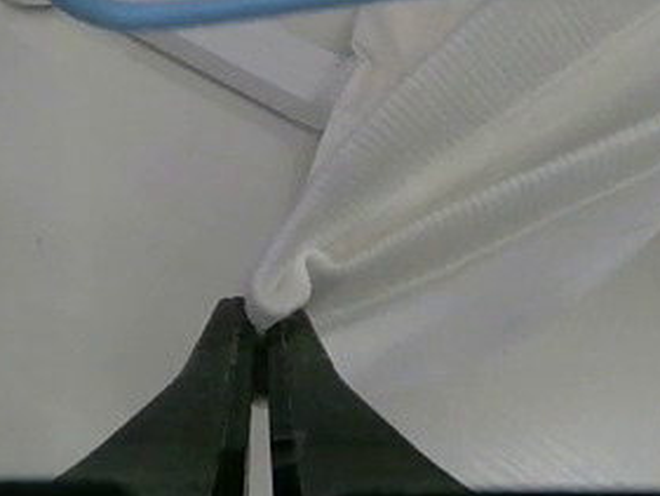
| distance from camera to point x=621, y=471 | 35.5 cm |
| closer to viewer the t-shirt at x=560, y=179 vs point x=386, y=450 | point x=386, y=450 |
| point x=426, y=10 camera distance | 41.2 cm |
| front-most of point x=160, y=410, point x=341, y=106 | point x=160, y=410 |
| point x=207, y=417 depth (from camera) | 9.4 cm |
| real distance point x=426, y=10 to the t-shirt at x=560, y=179 | 27.4 cm |
